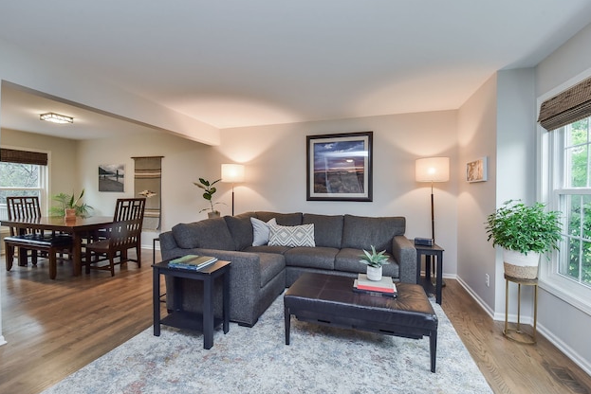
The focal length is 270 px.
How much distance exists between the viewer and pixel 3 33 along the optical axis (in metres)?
2.02

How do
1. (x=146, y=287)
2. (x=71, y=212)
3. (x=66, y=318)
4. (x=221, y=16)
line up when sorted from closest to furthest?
(x=221, y=16), (x=66, y=318), (x=146, y=287), (x=71, y=212)

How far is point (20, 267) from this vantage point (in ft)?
13.8

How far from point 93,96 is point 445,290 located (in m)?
4.54

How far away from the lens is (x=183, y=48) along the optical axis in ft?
7.28

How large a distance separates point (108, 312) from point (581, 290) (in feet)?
13.4

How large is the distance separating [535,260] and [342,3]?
243 centimetres

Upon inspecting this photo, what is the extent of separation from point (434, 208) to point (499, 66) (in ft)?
6.42

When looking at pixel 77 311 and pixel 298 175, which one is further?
pixel 298 175

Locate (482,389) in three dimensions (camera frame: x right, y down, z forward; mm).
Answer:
(1145, 1182, 1668)

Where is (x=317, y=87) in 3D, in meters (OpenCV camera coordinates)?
(0.25, -1.24, 3.05)

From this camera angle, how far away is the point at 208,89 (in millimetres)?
3087

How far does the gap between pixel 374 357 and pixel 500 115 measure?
8.03 feet

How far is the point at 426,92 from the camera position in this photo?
3164mm

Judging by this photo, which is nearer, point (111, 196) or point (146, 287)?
point (146, 287)

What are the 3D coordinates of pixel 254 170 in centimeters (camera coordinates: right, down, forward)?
(-72, -46, 476)

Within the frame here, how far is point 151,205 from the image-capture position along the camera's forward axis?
18.0 ft

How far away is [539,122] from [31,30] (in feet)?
13.5

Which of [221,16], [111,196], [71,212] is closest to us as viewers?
[221,16]

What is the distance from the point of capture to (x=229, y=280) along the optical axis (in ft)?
7.85

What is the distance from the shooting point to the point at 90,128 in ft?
16.5

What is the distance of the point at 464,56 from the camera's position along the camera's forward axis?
2.35m

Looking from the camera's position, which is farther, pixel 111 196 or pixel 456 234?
pixel 111 196
